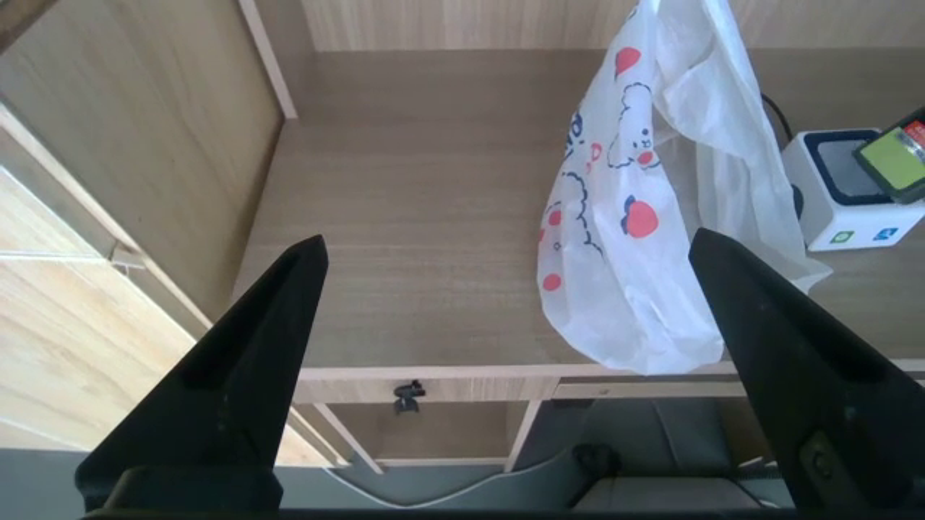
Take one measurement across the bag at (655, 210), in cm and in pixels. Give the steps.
Physical span ≈ 25.5 cm
Opposite edges: (601, 67), (714, 361)
Apparent span = √((714 - 601)² + (361 - 67)²) = 315 px
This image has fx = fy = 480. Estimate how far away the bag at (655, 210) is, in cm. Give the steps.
Distance from the camera = focal length · physical span / apparent span = 480 · 25.5 / 315 = 38.9 cm
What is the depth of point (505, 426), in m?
0.990
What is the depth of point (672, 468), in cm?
104.9
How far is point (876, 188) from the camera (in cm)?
46.9
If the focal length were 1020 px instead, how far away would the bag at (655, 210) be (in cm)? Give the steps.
Distance from the camera = focal length · physical span / apparent span = 1020 · 25.5 / 315 = 82.6 cm
